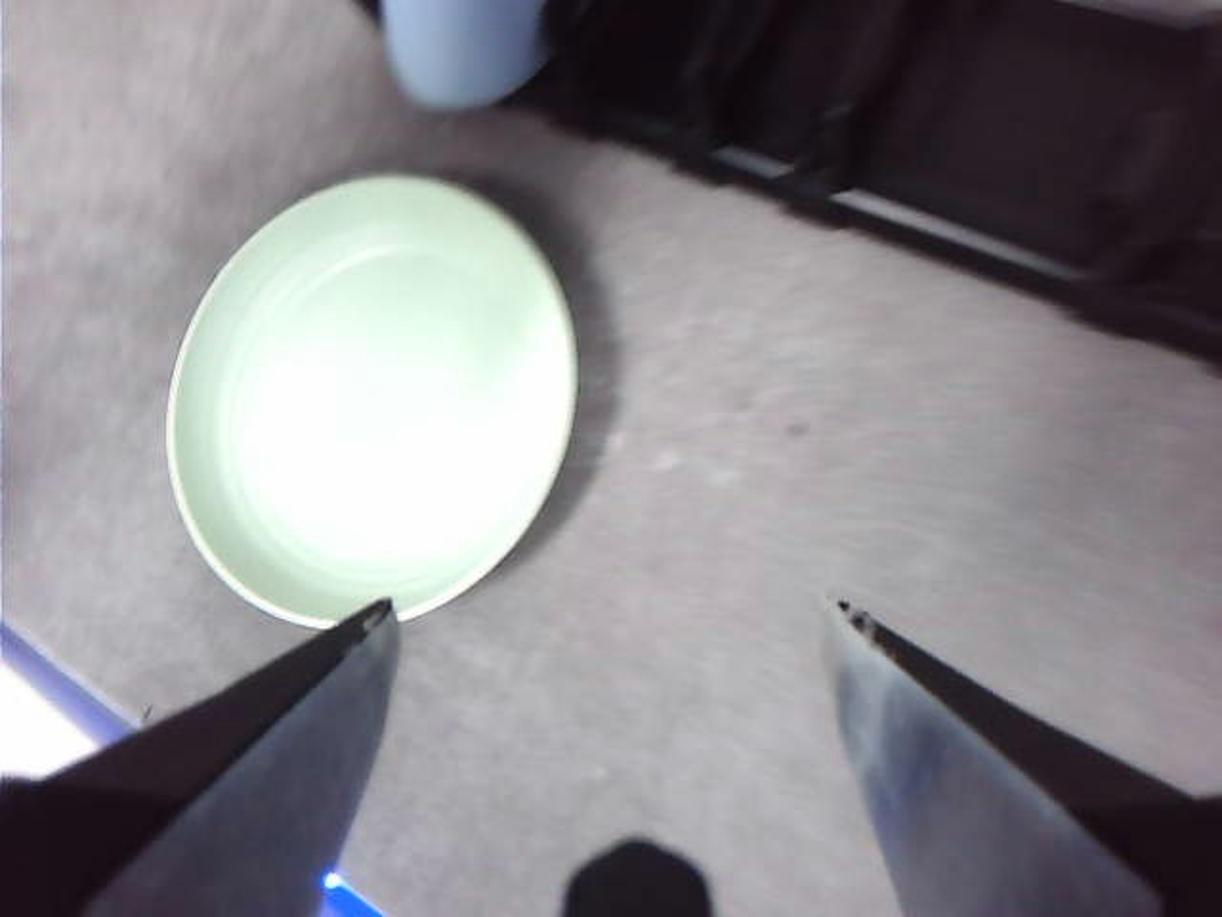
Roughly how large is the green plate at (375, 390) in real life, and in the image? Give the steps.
Real size ≈ 20.0 cm
Edges: (267, 612), (475, 195)
Size in pixels = √((475 - 267)² + (612 - 195)²) = 466 px
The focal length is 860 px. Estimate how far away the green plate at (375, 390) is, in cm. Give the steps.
Depth = focal length · real size / size in pixels = 860 · 20.0 / 466 = 36.9 cm
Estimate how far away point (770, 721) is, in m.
0.326
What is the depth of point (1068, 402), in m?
0.313
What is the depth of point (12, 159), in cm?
50.1
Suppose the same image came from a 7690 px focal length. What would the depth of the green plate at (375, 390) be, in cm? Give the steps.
Depth = focal length · real size / size in pixels = 7690 · 20.0 / 466 = 330.0 cm
